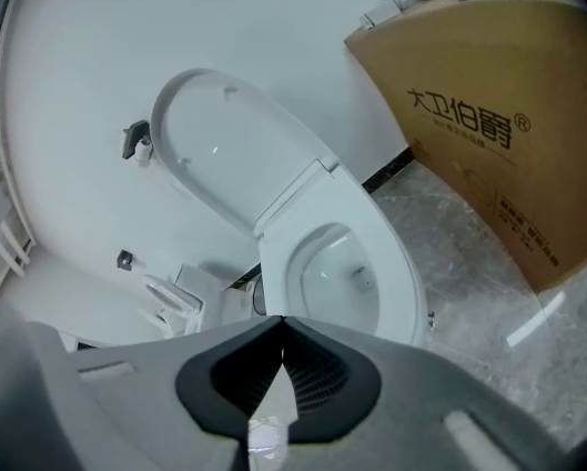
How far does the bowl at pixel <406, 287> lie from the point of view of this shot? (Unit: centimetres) 23.6
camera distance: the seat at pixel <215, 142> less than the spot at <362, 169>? yes
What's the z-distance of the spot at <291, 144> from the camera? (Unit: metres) 0.444
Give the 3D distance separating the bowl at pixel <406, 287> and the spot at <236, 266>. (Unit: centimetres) 123.3
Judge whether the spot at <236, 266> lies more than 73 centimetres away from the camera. yes
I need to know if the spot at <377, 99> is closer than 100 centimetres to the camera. yes
